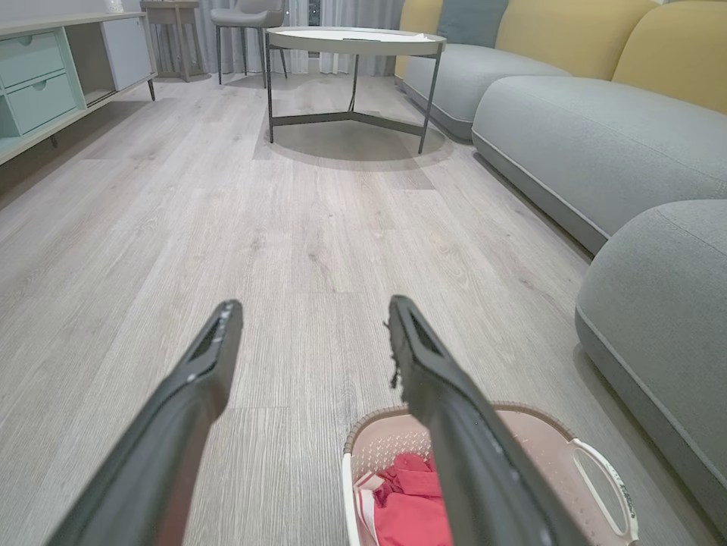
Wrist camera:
distance camera point 335,72
Answer in m. Roughly is fine. Tell me briefly. -> Roughly 3.52m from the viewpoint.
How much farther from the viewer is point 517,49 than point 581,476? Answer in m. Roughly is fine. Tell me briefly. -> Point 517,49 is farther by 1.99m.
Compare the depth of point 222,478 and point 171,125; which is closer to the camera? Tell me briefly. -> The nearer one is point 222,478.
Checking: how far is point 662,360 from my camera right now? Answer in m. Roughly is fine. Tell me briefly. -> Its depth is about 0.58m.
Give the depth of point 7,61 relative to the camera. Answer in m. Roughly is fine. Tell me briefly. -> 1.03m.
What's the as-the-crow-flies distance from point 335,72 to point 581,476? Answer in m. Roughly is fine. Tell me briefly. -> Close to 3.81m.
